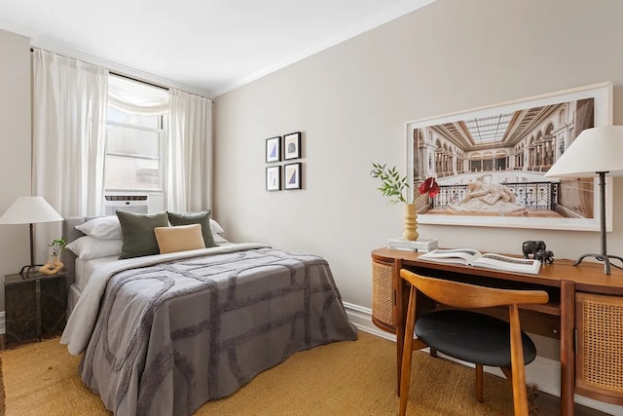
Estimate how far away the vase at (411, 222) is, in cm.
205.7
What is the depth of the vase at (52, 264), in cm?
255.3
